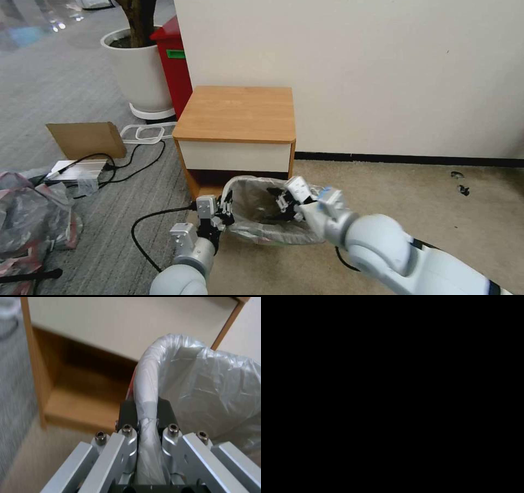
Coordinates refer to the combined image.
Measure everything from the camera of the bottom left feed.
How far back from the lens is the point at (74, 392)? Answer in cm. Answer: about 45.9 cm
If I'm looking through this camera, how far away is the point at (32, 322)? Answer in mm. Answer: about 249 mm
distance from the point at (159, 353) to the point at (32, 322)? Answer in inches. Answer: about 10.2 in
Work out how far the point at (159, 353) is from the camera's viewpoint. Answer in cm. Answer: about 12.2 cm
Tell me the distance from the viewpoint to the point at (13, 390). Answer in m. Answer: about 0.462 m
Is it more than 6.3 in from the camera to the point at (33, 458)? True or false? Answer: true
